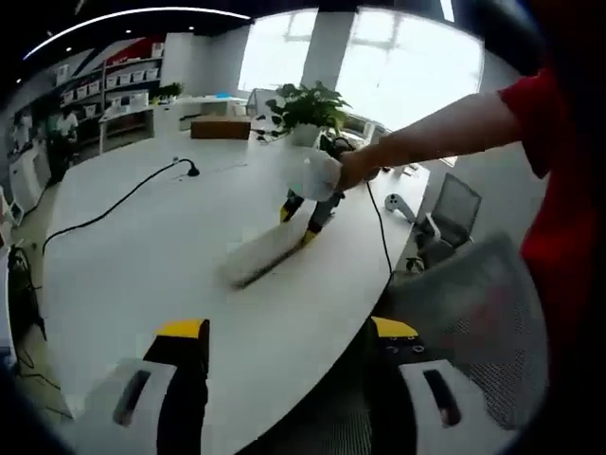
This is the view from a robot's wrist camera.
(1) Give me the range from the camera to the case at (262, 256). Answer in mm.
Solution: Its depth is about 366 millimeters.
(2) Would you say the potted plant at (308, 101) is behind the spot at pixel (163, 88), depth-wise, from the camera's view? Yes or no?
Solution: No.
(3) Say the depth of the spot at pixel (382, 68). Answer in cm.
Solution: Maybe 178.8 centimeters.
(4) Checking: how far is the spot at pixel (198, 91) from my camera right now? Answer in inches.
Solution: 165.3 inches from the camera.
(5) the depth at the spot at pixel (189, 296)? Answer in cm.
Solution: 26.9 centimeters, roughly.
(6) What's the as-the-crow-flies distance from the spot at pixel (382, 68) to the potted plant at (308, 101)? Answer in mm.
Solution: Estimated: 2007 millimeters.
